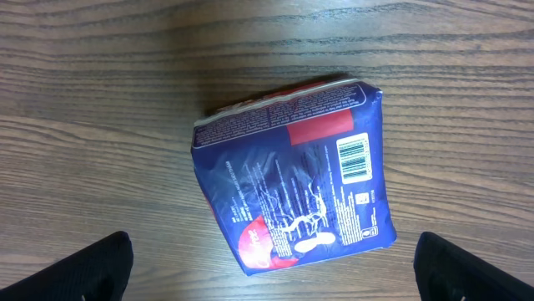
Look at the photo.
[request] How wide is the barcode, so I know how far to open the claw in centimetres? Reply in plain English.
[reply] Something like 1.8 centimetres.
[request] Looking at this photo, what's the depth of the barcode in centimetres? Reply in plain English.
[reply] Looks like 16.0 centimetres.
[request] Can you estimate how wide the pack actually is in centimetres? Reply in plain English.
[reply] Close to 11.4 centimetres.
